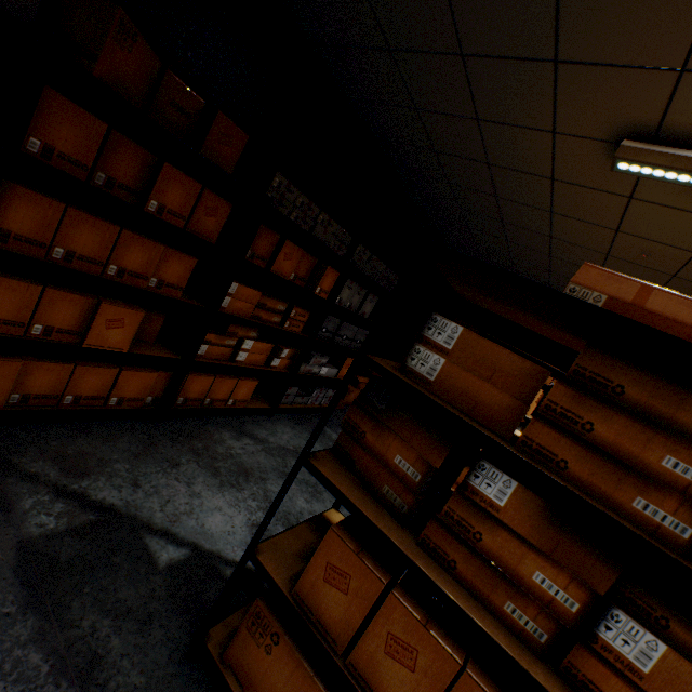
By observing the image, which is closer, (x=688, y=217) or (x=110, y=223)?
(x=110, y=223)

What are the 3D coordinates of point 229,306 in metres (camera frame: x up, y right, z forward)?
(0.30, -0.88, 2.63)

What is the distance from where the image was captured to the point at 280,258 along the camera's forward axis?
109 inches

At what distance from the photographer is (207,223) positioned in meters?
2.19

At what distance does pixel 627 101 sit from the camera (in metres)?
1.64

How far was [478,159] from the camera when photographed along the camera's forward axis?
276 centimetres

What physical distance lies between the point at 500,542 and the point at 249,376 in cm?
264

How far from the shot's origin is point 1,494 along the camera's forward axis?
154cm

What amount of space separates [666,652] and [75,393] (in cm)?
271

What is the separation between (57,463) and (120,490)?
35 cm

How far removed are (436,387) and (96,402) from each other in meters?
2.18

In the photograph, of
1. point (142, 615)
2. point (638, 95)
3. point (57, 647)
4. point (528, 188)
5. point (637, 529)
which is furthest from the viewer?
point (528, 188)

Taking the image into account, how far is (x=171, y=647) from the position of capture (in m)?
1.34

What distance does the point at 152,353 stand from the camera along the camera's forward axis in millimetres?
2328

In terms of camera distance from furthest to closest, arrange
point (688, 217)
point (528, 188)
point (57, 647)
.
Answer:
point (528, 188)
point (688, 217)
point (57, 647)

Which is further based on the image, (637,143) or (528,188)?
(528,188)

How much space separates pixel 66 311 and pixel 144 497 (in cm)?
109

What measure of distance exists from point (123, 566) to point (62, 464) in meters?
0.70

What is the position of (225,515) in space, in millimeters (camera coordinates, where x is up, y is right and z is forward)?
(-1024, -730, 2094)

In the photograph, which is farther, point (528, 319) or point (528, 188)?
point (528, 188)

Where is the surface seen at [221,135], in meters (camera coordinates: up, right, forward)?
(1.25, -0.74, 2.06)

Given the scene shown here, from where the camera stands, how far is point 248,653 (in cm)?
124

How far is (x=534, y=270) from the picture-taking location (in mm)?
4484
